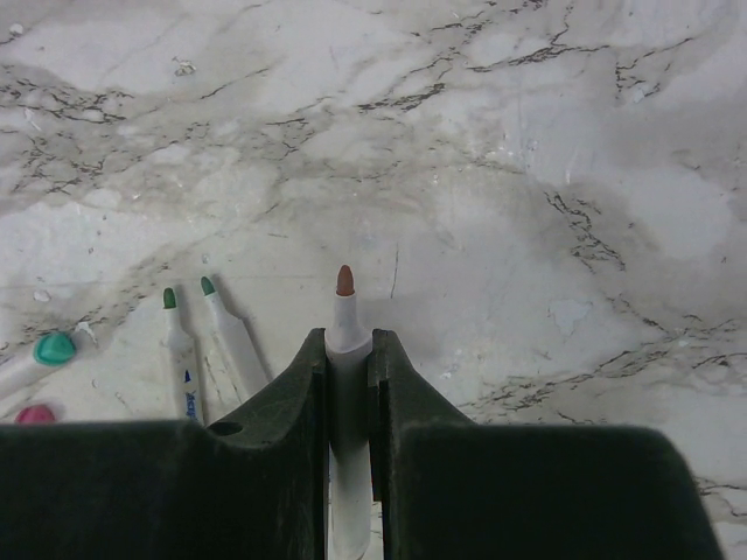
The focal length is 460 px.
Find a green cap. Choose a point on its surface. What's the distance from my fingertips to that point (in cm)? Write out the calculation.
Where the fingertips would meet: pixel (354, 338), depth ≈ 14.9 cm
Green cap: pixel (55, 349), depth ≈ 16.9 cm
Forward = object depth − fingertip depth = 16.9 − 14.9 = 2.0 cm
Right of the fingertips ≈ -11.2 cm
Down from the fingertips ≈ 0.7 cm
Distance = √(forward² + right² + down²) = √(2.0² + (-11.2)² + 0.7²) = 11.4 cm
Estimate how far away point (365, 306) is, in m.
0.17
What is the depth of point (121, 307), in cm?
17.5
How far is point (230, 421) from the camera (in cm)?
7.6
